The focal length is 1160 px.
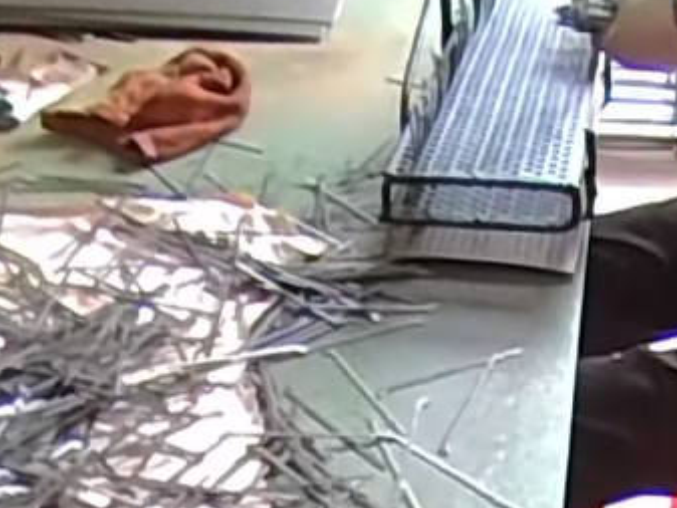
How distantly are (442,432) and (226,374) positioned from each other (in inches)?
6.29

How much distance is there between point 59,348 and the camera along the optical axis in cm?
82.8

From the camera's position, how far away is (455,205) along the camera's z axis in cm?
90.0

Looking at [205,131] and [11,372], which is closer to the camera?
[11,372]

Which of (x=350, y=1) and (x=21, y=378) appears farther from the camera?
(x=350, y=1)

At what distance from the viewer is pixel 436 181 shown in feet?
2.94

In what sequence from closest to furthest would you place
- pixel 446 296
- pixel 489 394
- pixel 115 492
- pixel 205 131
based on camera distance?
1. pixel 115 492
2. pixel 489 394
3. pixel 446 296
4. pixel 205 131

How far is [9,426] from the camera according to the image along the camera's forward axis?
2.458 feet

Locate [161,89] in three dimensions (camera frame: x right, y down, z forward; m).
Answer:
(-0.177, -0.166, 1.177)

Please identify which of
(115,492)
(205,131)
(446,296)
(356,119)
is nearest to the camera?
(115,492)

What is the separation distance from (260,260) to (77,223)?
18.8 cm

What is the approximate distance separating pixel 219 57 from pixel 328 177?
26.5cm

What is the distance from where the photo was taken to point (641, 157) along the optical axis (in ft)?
8.50

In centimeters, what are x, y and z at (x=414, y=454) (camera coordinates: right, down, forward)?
(4.8, 12.5, 71.8)

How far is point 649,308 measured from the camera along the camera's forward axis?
3.722 feet

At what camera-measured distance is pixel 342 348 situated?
0.83 meters

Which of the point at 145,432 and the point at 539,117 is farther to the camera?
the point at 539,117

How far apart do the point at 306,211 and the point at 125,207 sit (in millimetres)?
158

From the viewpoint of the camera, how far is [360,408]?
2.511ft

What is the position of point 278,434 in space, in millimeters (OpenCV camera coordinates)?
(-38, 115, 739)

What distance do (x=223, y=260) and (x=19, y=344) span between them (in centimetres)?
17.5

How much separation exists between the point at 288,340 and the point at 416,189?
17.0 cm

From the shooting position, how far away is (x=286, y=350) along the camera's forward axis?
2.713ft
